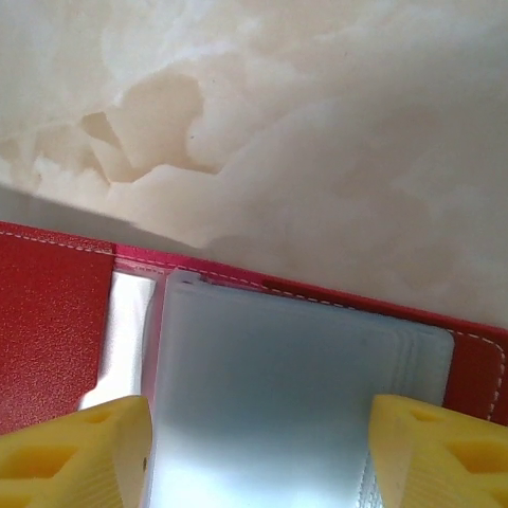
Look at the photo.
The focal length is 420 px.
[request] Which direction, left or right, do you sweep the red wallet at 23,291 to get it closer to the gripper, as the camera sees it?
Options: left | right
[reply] right
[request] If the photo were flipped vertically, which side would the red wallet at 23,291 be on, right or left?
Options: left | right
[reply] left
